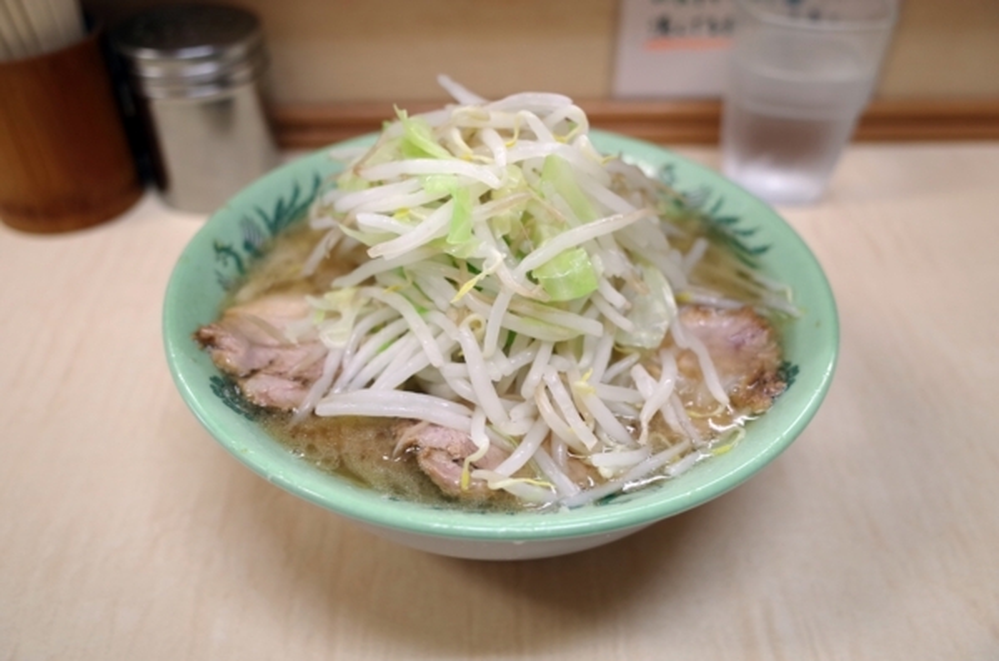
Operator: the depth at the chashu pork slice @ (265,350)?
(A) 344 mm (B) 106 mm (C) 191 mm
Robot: (A) 344 mm
